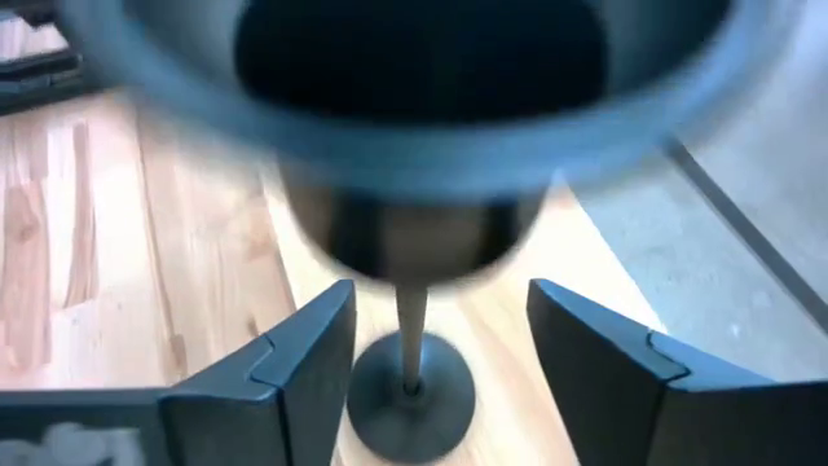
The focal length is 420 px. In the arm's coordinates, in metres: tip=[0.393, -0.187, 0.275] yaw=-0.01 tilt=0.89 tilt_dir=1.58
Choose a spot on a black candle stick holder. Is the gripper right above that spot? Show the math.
Black candle stick holder: at (413, 387)
Spot straight below the gripper: (437, 388)
Gap right in the picture ~ -0.012 m
Gap up in the picture ~ -0.002 m
Picture right, in the arm's axes = (cos(yaw), sin(yaw)) = (cos(-0.01), sin(-0.01)) = (1.000, -0.010)
Picture up, in the arm's axes = (-sin(yaw), cos(yaw)) = (0.010, 1.000)
Move = gap right * picture right + gap up * picture up = -0.012 * (1.000, -0.010) + (-0.002) * (0.010, 1.000) = (-0.012, -0.002) m
Target = tip + move = (0.393, -0.187) + (-0.012, -0.002) = (0.381, -0.189) m
Length of the move = sqrt((-0.012)**2 + (-0.002)**2) = 0.012 m
Lined up (within 0.02 m)? 0.012 < 0.02, so yes
